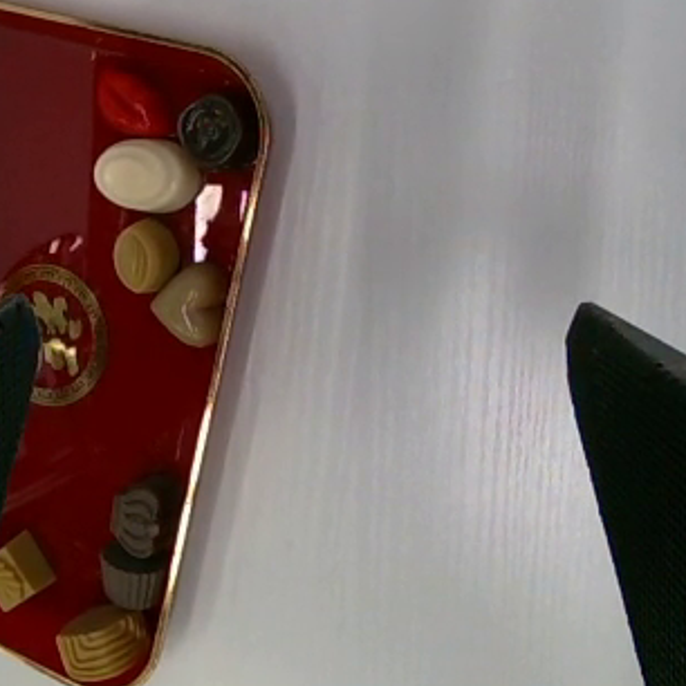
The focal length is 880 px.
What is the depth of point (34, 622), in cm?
33.6
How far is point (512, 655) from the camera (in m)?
0.285
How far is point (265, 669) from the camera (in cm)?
31.7
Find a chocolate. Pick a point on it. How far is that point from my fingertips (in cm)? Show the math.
Where the fingertips would meet: pixel (298, 323), depth ≈ 14.9 cm
Chocolate: pixel (104, 642), depth ≈ 30.9 cm
Forward = object depth - fingertip depth = 30.9 - 14.9 = 16.0 cm
Right of the fingertips ≈ -7.2 cm
Down from the fingertips ≈ 13.3 cm
Total distance = √(forward² + right² + down²) = √(16.0² + (-7.2)² + 13.3²) = 22.0 cm
